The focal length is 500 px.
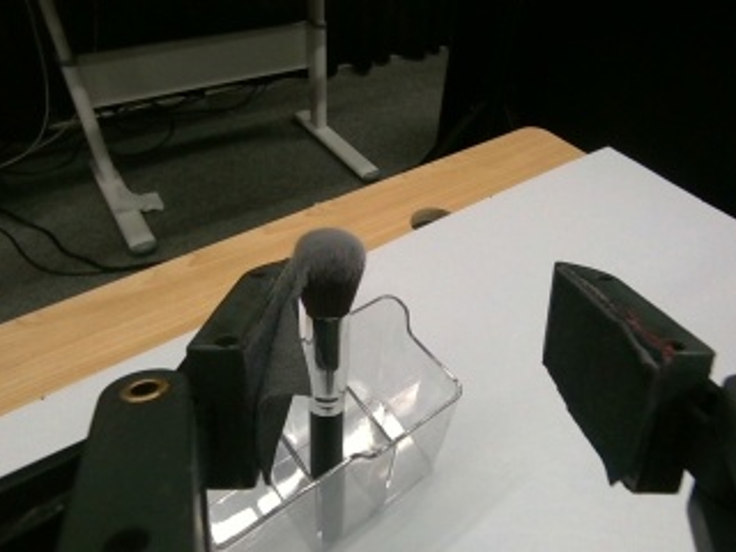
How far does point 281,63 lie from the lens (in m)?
1.623

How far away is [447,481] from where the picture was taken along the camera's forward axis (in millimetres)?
292

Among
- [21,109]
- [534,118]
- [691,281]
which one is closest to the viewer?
[691,281]

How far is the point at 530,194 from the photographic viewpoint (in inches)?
19.44

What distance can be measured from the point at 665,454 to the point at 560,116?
1.318 meters

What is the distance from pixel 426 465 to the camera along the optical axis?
276 millimetres

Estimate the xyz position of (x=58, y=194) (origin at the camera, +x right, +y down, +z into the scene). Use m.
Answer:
(-0.949, -0.250, 1.528)

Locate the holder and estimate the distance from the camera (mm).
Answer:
(405, 396), 284 mm

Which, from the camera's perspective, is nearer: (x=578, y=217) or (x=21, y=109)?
(x=578, y=217)

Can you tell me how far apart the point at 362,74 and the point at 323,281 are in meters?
2.231

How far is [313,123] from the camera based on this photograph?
1.784m

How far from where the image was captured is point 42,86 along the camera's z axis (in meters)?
1.572

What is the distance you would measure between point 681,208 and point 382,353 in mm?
387

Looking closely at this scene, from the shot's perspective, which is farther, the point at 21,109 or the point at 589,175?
the point at 21,109

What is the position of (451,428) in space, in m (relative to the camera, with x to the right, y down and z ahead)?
(0.053, 0.097, 0.316)

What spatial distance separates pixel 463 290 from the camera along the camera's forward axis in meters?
0.400

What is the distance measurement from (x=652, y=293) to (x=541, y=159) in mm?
231

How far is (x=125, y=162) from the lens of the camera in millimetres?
1650

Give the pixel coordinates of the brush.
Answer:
(325,311)
